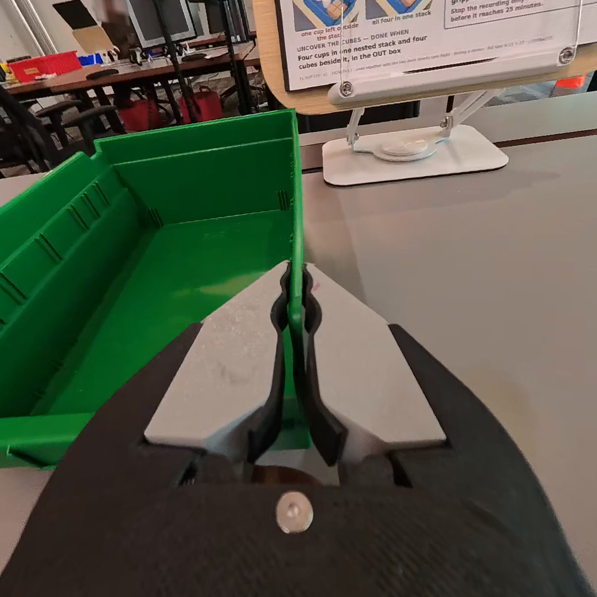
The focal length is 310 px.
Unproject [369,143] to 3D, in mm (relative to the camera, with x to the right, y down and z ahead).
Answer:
(108, -235, 470)

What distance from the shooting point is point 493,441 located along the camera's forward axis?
0.212 ft

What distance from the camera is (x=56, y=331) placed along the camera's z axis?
0.781 ft

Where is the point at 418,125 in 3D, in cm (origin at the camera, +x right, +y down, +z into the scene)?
(20.2, -28.9, 51.8)

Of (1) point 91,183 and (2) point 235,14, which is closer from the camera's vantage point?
(1) point 91,183

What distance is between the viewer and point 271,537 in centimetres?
4.8

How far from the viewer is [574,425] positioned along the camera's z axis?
16.5 centimetres

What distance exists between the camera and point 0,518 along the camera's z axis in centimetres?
17.1

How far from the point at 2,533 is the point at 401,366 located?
226 millimetres

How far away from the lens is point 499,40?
0.275 m

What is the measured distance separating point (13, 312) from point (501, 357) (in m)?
0.322

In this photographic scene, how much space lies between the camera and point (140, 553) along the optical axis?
46 millimetres

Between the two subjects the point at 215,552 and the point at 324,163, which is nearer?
the point at 215,552

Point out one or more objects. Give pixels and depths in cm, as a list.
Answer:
- grey table (489, 285): 24.4 cm
- green box (126, 285): 30.1 cm
- white stand (412, 156): 41.0 cm

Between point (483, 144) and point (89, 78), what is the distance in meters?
2.410

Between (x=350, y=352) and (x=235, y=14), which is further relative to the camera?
(x=235, y=14)

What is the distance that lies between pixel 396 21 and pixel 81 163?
314 millimetres

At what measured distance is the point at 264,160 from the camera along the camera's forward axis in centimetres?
32.5
